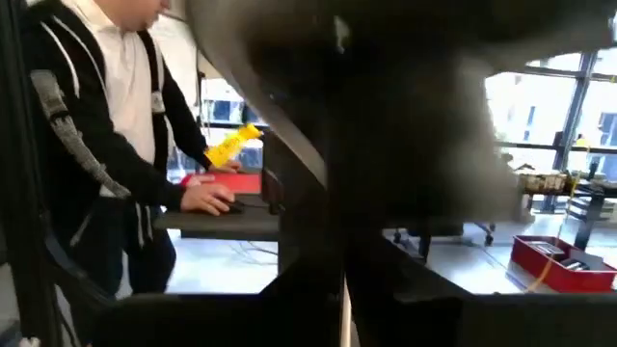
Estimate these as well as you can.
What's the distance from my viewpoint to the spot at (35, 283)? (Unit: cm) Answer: About 42 centimeters.
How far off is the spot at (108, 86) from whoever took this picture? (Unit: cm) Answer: About 79 centimeters.
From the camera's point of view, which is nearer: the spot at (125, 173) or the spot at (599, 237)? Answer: The spot at (125, 173).
